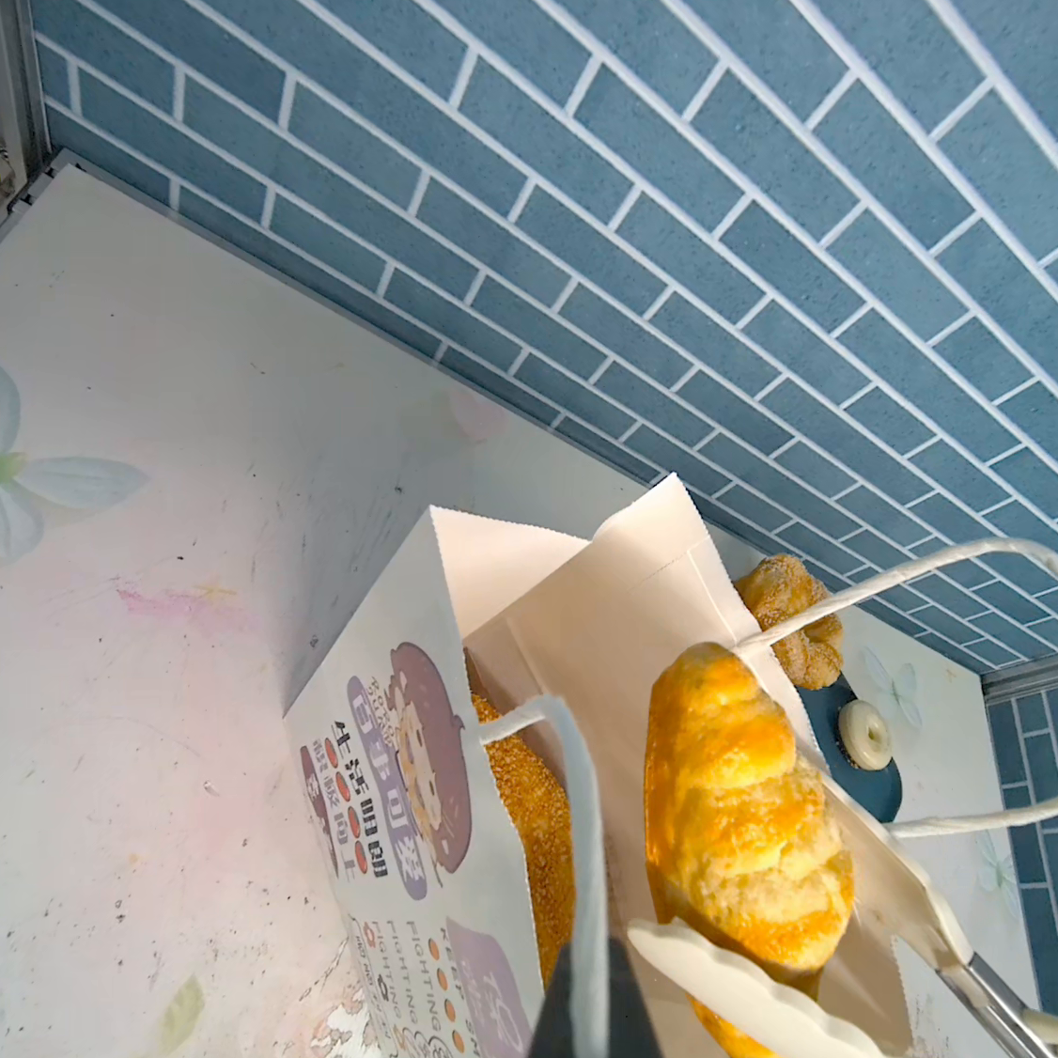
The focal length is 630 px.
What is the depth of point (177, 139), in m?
0.464
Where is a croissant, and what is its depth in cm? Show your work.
Position in the image: (753, 872)
Edges: (644, 822), (831, 818)
Apparent size = √((831 - 644)² + (822 - 818)²) = 187 px
Actual size ≈ 4.8 cm
Depth = focal length · actual size / apparent size = 630 · 4.8 / 187 = 16.2 cm
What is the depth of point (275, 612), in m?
0.424
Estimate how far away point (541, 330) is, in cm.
56.1
